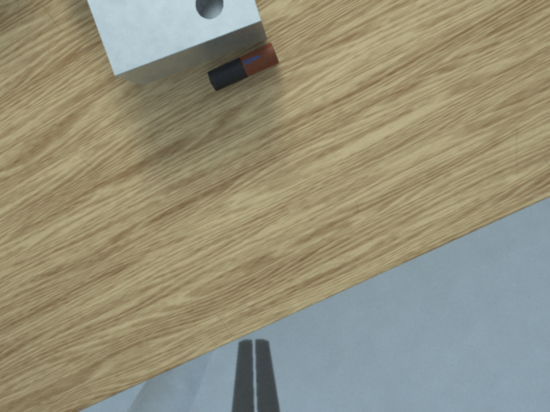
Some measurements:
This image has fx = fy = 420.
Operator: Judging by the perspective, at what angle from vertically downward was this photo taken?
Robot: 10°
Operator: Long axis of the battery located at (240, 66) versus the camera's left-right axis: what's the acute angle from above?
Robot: 23°
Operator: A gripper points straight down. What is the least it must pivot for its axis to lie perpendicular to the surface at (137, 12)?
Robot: 0°
